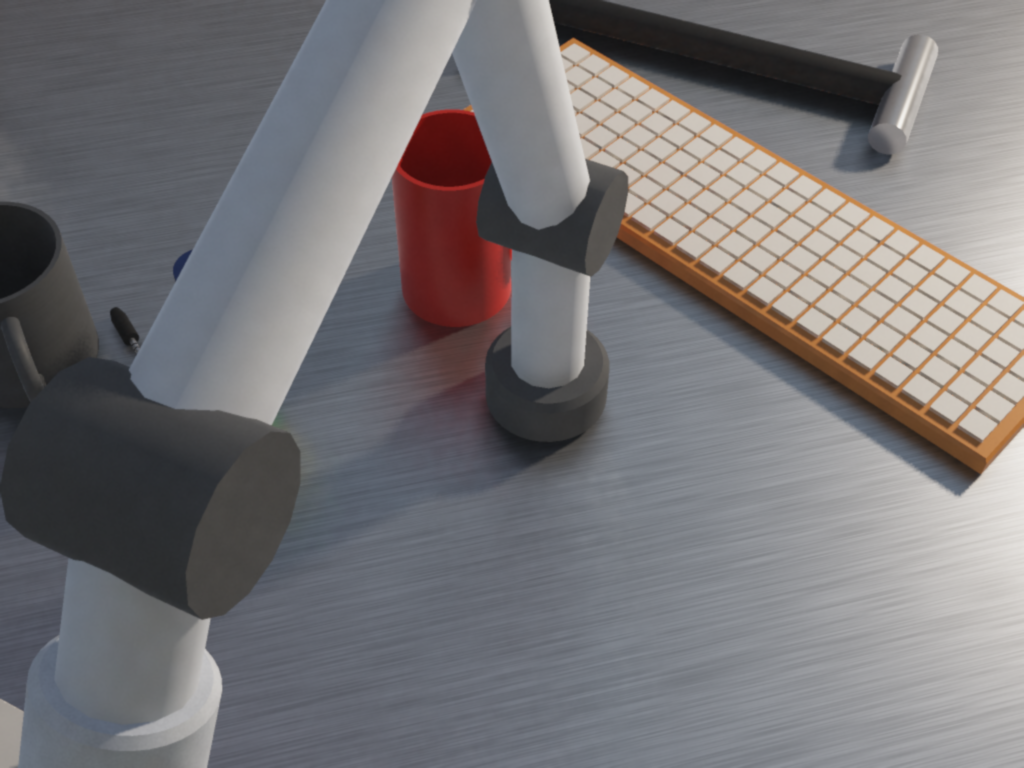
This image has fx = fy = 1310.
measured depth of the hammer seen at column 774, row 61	95.7 centimeters
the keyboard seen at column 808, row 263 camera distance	83.2 centimeters
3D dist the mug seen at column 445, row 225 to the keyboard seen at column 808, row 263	24.1 centimeters
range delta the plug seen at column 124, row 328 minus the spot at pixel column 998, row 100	-15.7 centimeters
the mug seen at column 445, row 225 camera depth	75.1 centimeters
